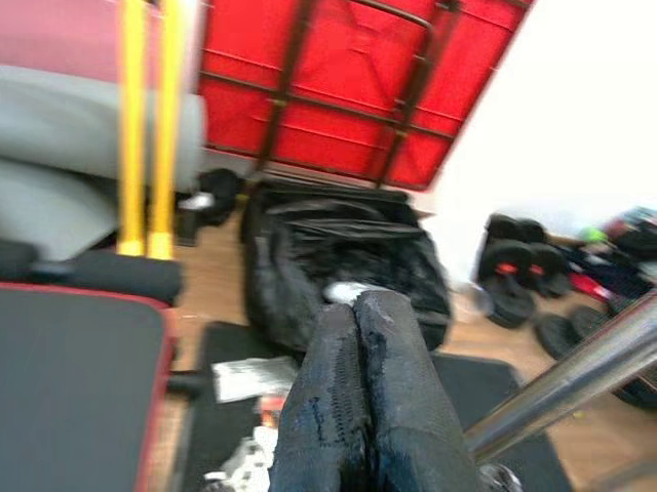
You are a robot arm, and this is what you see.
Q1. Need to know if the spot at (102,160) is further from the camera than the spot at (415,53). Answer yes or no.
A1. No.

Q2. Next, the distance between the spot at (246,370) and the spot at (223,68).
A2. 0.798 metres.

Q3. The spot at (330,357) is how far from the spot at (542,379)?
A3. 0.115 metres.

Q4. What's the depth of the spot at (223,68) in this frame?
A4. 1.123 metres.

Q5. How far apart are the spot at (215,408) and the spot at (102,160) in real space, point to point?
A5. 0.628 metres.

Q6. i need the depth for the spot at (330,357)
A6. 0.077 metres.

